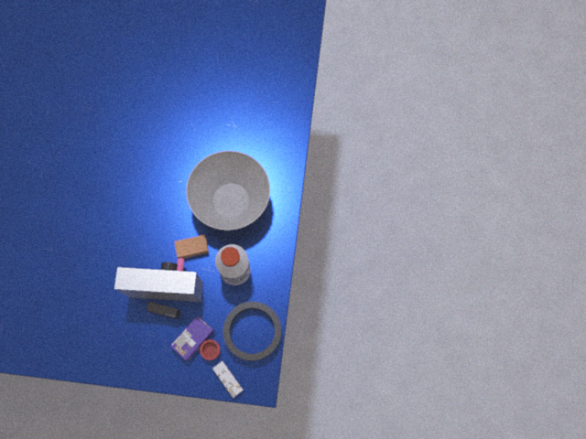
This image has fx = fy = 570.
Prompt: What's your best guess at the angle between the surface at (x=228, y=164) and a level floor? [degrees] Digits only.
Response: 58

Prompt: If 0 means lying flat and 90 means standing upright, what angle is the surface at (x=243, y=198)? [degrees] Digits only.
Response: 1

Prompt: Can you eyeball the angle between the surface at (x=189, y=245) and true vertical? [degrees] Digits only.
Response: 90

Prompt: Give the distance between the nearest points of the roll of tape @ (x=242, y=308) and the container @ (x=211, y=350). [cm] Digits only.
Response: 1

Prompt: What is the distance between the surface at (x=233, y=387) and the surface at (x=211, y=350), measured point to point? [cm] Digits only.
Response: 7

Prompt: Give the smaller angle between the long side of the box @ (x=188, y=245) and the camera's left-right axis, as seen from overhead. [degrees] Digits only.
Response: 13

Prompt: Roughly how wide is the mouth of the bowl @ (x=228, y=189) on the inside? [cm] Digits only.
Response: 14

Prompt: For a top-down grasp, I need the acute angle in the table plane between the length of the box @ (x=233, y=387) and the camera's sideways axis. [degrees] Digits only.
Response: 53

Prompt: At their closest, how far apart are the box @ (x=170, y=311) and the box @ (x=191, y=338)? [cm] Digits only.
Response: 2

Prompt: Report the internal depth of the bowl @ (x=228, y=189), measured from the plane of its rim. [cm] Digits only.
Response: 6

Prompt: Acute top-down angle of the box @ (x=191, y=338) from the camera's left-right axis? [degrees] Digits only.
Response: 49

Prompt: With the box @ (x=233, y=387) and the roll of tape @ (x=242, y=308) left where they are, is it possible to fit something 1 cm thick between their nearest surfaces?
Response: yes

